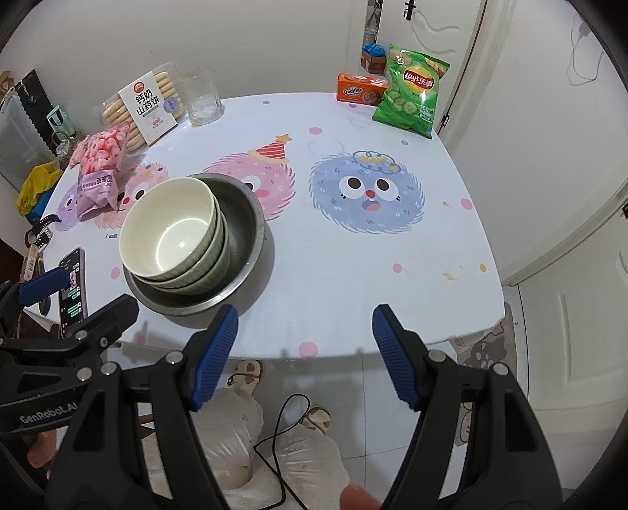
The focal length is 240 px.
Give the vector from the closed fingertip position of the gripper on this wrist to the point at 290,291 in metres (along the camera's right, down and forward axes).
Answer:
(-0.017, 0.014, 0.143)

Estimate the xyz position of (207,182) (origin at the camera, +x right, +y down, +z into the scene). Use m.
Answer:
(-0.125, -0.083, 0.285)

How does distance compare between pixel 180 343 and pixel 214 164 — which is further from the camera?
pixel 214 164

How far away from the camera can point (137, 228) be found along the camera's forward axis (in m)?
0.216

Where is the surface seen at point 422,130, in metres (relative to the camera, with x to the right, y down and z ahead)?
(0.237, -0.231, 0.398)

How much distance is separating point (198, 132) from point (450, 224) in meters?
0.483

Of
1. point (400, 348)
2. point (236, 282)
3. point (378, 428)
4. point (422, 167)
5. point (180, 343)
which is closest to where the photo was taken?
point (400, 348)

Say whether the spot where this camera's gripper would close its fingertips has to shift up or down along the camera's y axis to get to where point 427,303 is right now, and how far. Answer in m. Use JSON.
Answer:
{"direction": "down", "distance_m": 0.033}

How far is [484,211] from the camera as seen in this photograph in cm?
102.8

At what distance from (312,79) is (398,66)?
722 millimetres

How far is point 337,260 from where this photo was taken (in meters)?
0.290

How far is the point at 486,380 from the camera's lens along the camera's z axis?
0.060 meters

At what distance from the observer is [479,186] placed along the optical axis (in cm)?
105.1

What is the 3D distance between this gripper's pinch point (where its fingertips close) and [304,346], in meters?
0.135

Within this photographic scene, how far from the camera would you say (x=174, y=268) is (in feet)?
0.580

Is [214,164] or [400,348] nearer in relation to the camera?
[400,348]

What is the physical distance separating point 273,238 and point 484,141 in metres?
1.301

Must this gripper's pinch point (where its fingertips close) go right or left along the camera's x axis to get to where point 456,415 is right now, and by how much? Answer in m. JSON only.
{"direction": "right", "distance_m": 0.042}

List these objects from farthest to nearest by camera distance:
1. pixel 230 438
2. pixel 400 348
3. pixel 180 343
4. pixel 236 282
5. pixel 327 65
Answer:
pixel 327 65
pixel 230 438
pixel 180 343
pixel 236 282
pixel 400 348

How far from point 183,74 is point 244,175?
0.922 ft

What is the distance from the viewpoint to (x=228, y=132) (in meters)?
0.407

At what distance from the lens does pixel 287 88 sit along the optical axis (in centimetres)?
95.7

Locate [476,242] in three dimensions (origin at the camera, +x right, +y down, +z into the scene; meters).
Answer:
(0.266, -0.007, 0.302)

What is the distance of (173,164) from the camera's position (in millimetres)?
372

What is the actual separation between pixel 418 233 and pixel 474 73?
1284 millimetres

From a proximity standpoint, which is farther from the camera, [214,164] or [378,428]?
[378,428]

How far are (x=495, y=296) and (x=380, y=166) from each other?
27.3 centimetres
